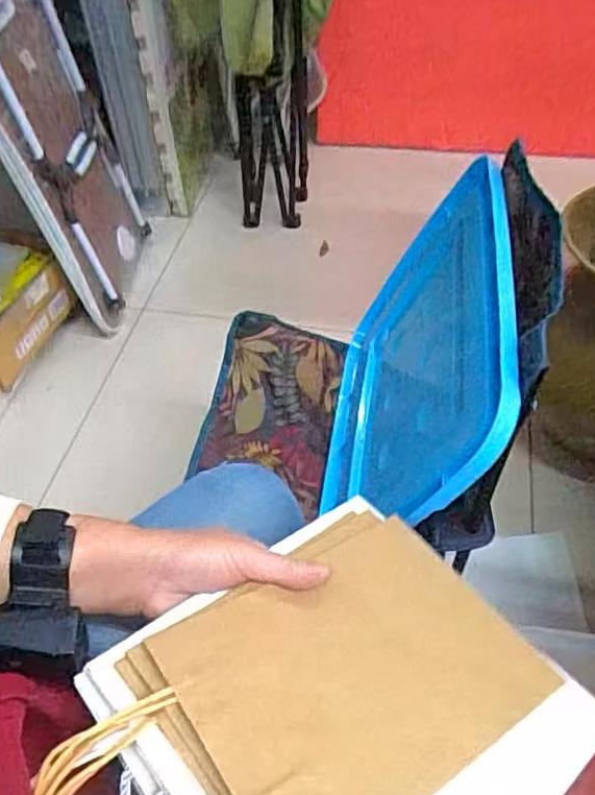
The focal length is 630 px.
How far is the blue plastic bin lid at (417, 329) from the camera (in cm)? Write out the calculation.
Opposite edges: (474, 160), (410, 527)
Actual span ≈ 39.5 cm
Span in the image = √((474 − 410)² + (527 − 160)²) = 373 px
Distance from the camera = focal length × actual span / span in the image = 630 × 39.5 / 373 = 66.7 cm
